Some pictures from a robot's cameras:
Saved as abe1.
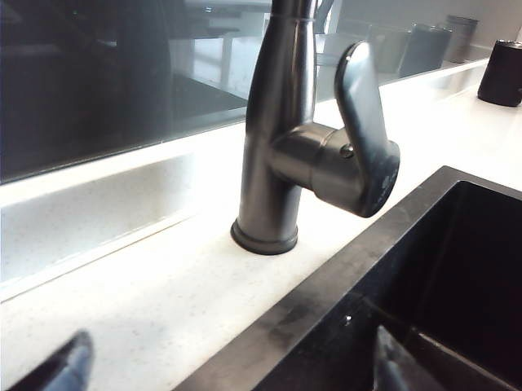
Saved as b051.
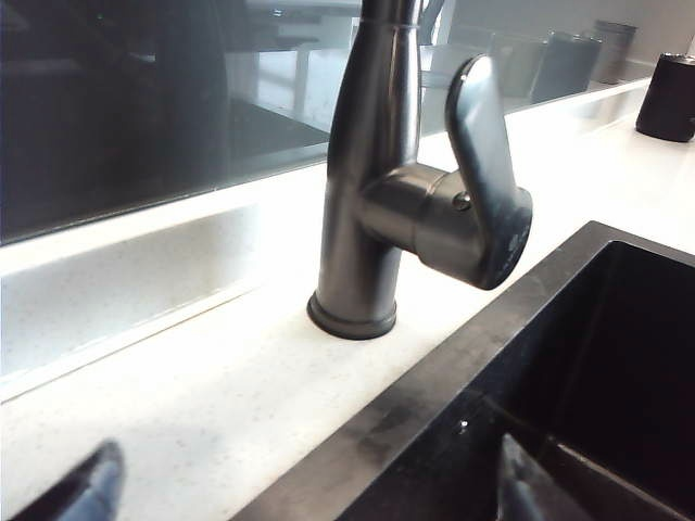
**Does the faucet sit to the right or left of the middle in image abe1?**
right

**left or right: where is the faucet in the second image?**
right

